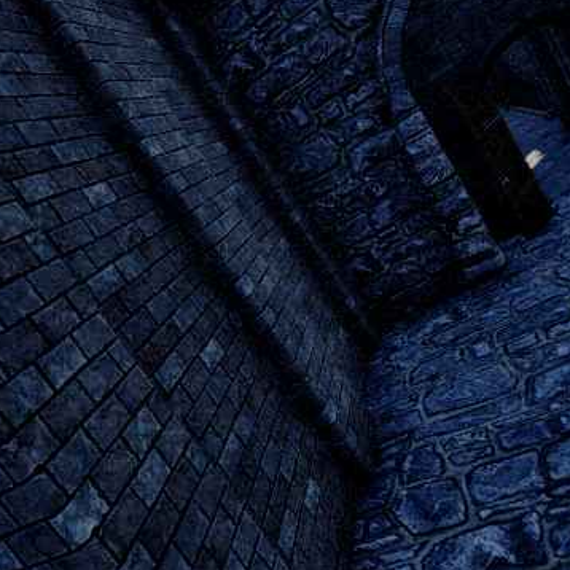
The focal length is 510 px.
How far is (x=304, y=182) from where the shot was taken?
7.63 m

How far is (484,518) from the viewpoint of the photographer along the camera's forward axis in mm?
4083

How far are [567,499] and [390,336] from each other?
13.5ft

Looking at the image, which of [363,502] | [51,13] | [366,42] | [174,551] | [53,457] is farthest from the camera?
[366,42]

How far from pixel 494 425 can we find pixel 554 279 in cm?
261

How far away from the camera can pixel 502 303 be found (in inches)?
269

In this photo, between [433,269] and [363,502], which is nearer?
[363,502]

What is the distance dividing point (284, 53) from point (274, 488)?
224 inches

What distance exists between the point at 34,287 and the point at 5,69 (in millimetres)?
1922

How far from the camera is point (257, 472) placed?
3832 millimetres

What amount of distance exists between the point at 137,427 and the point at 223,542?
826 mm

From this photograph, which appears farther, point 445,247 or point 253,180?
point 445,247

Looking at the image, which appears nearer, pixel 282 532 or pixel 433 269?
pixel 282 532

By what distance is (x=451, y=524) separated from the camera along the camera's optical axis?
13.8 ft

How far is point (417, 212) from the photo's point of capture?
24.6 ft

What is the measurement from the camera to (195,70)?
6.66 metres

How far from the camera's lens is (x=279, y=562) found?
127 inches

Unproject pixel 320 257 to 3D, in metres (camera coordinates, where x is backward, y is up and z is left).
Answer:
(-7.31, 0.41, -0.49)

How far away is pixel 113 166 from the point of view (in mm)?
4073

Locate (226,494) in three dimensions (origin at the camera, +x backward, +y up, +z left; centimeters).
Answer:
(-309, -126, 36)

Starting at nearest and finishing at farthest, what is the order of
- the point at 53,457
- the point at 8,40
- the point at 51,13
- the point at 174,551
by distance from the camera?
the point at 53,457 → the point at 174,551 → the point at 8,40 → the point at 51,13

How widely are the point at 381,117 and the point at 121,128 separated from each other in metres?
4.04

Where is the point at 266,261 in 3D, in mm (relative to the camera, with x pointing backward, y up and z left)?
(-5410, 255, 208)
